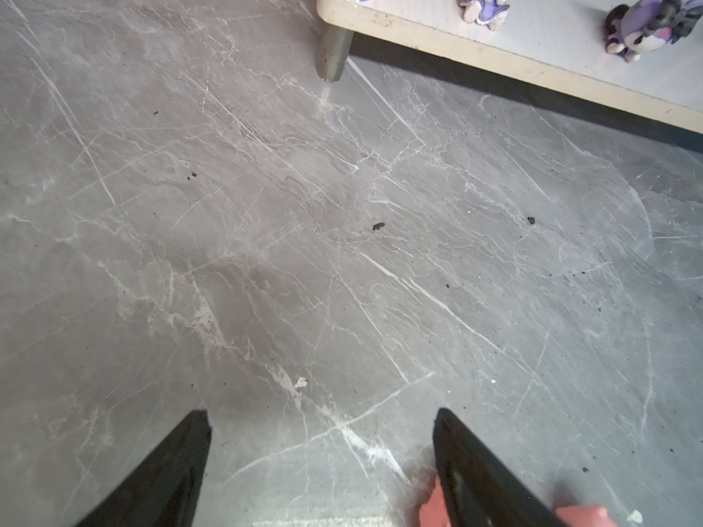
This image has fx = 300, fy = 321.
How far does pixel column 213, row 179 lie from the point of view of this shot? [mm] 196 millimeters
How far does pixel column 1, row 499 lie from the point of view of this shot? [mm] 125 millimeters
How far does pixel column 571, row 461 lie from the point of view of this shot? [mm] 224 millimeters
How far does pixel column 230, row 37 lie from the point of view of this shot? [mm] 231 millimeters
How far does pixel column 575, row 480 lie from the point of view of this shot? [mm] 221 millimeters
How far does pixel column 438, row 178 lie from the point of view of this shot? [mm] 255 millimeters
